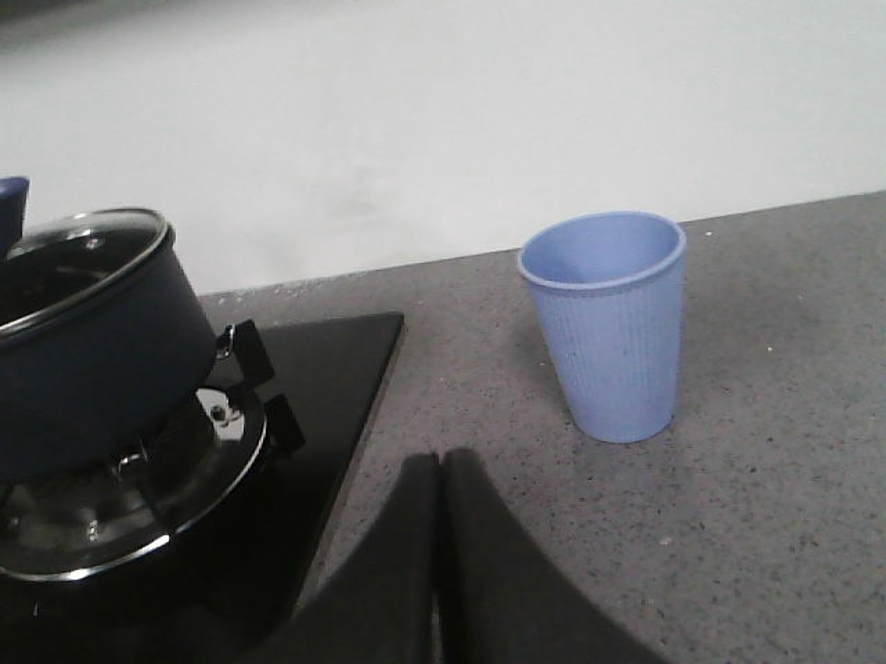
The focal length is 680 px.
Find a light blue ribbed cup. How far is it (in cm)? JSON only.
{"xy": [623, 381], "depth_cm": 33.1}
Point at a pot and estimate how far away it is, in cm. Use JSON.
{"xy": [108, 339], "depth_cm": 33.6}
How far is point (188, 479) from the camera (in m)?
0.401
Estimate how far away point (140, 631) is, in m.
0.327
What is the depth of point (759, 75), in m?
0.509
